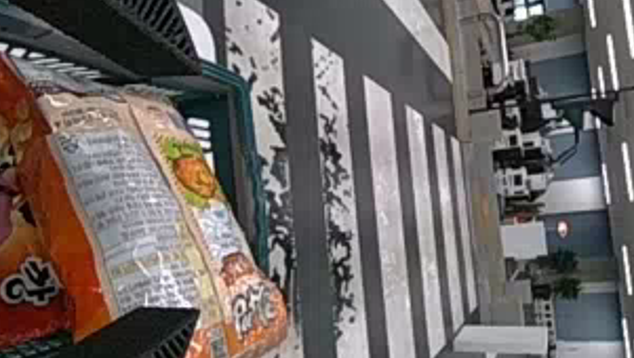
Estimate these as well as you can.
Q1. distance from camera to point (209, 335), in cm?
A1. I'd estimate 24.7 centimeters.

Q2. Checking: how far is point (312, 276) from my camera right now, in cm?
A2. It's 223.9 centimeters away.

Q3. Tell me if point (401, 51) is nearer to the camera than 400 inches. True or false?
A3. True

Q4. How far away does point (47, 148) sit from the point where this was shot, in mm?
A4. 244 millimeters, roughly.

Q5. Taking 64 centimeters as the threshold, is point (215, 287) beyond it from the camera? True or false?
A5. False

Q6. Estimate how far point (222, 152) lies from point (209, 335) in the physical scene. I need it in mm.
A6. Just about 185 millimeters.

